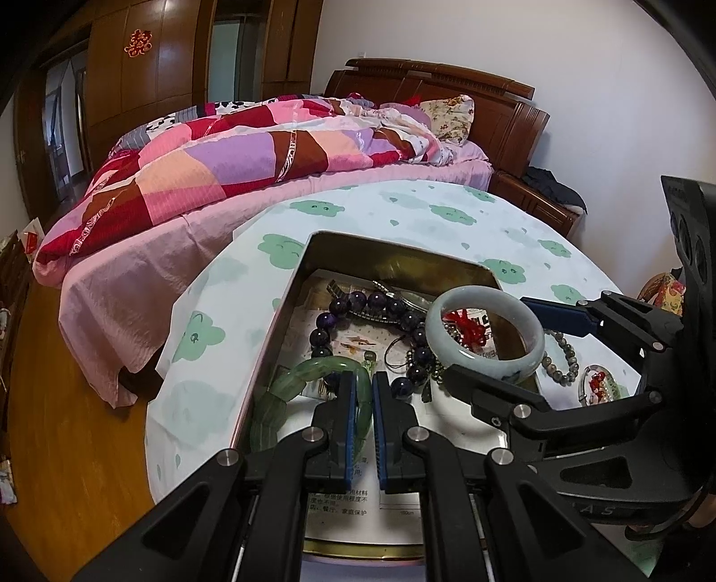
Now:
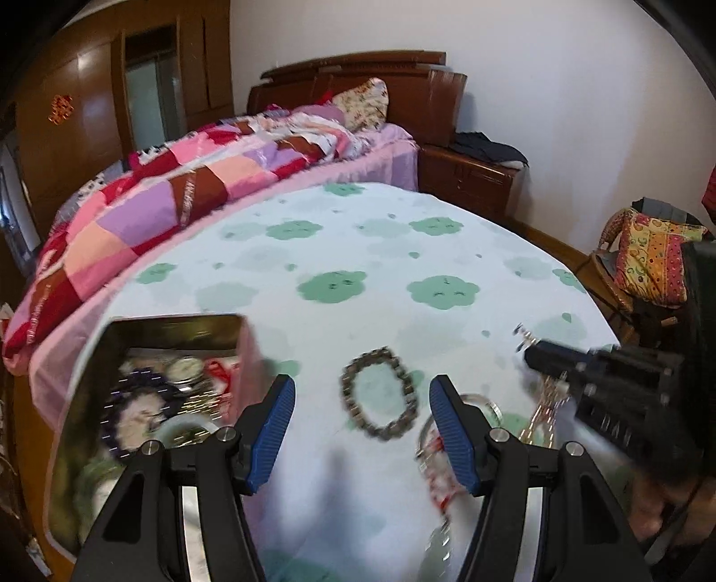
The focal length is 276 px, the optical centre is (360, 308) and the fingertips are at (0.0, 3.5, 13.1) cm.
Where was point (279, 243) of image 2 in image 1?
[446, 222]
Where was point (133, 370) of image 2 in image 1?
[335, 290]
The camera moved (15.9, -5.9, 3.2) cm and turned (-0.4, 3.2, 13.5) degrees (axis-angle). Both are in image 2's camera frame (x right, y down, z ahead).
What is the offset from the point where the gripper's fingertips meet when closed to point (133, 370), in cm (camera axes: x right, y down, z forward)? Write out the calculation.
Same point in image 1: (335, 290)
Lens distortion: too large to triangulate
Estimated depth ≈ 16.2 cm
Right of the camera ≈ -18.4 cm
Down from the camera ≈ 5.0 cm
Offset = (right, down, depth) − fingertips = (-18.4, 5.0, 16.2) − (0.0, 3.5, 13.1) = (-18.4, 1.5, 3.1) cm
If I closed now, would that point be between the fingertips? no
